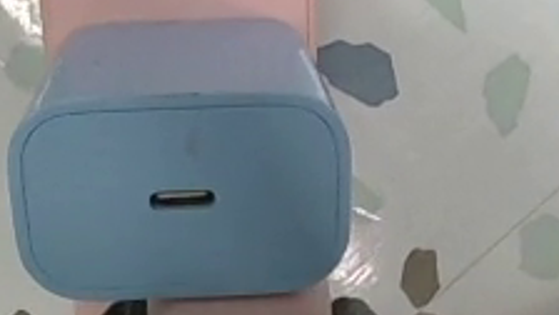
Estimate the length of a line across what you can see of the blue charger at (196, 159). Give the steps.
Actual span ≈ 4.2 cm
Edge pixels: (10, 164), (349, 155)
Span in the image = sqrt((349 - 10)^2 + (164 - 155)^2) = 339 px
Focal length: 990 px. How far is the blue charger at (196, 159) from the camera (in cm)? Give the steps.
Depth = focal length * actual span / span in the image = 990 * 4.2 / 339 = 12.3 cm
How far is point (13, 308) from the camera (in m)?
0.21
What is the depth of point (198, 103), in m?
0.12
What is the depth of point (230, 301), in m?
0.13
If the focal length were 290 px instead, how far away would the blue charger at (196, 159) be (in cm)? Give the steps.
Depth = focal length * actual span / span in the image = 290 * 4.2 / 339 = 3.6 cm
